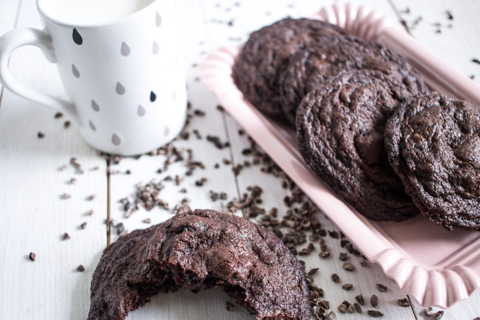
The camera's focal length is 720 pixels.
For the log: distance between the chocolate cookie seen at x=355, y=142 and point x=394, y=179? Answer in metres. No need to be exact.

0.03 m

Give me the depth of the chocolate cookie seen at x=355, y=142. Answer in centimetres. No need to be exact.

38 cm

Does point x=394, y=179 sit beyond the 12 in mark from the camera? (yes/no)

yes

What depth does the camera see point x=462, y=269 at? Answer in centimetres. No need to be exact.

34 cm

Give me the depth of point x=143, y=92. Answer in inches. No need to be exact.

16 in

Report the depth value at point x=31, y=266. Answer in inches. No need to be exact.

15 in

